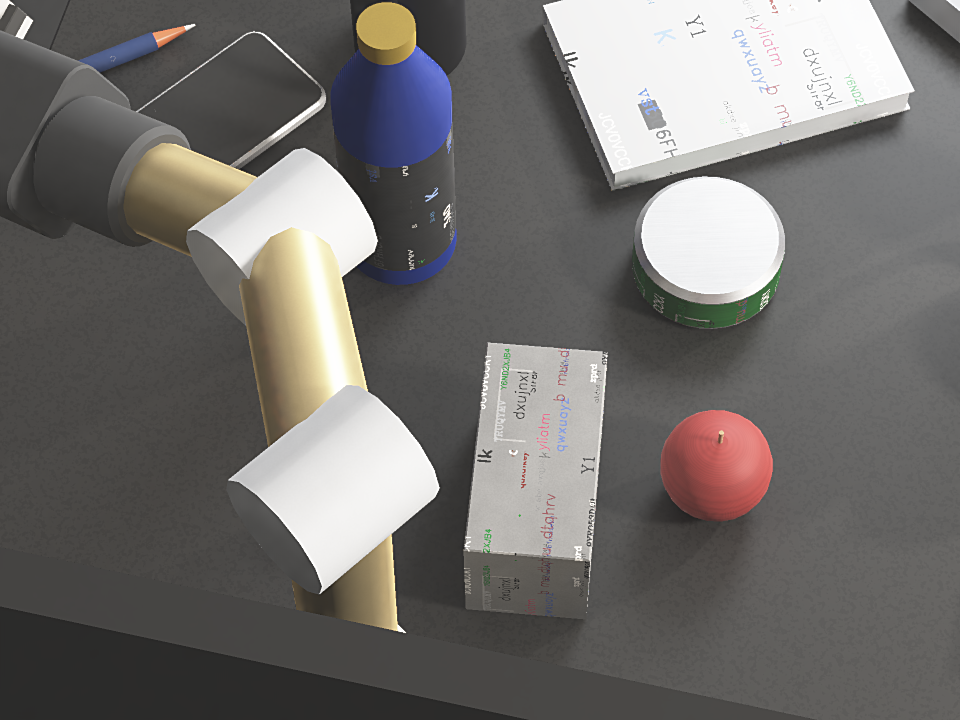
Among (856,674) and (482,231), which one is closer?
(856,674)

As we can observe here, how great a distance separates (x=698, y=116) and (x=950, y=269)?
0.171 m

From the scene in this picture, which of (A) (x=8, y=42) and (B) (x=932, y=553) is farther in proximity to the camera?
(B) (x=932, y=553)

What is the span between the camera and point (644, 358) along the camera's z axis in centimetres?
137.2

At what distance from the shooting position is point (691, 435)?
1.289 meters

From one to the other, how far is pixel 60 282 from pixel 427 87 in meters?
0.268

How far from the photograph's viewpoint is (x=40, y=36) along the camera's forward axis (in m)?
2.293

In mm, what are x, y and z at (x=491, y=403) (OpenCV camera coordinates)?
(6, 23, 1274)

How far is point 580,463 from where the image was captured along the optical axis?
1.256 m

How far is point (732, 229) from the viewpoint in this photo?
1372 mm

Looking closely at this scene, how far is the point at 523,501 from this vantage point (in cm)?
124.6

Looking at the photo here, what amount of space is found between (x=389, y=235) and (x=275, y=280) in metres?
0.371

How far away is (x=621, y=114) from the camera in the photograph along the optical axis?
143.2cm

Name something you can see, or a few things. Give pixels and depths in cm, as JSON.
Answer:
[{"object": "can", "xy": [708, 252], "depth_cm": 136.5}, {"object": "box", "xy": [535, 481], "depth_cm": 125.2}]

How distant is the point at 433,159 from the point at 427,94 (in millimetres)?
45

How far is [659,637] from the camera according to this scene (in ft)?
4.226

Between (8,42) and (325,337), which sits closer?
(325,337)

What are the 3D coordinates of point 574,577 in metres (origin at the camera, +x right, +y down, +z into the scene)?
(0.048, 0.111, 1.248)
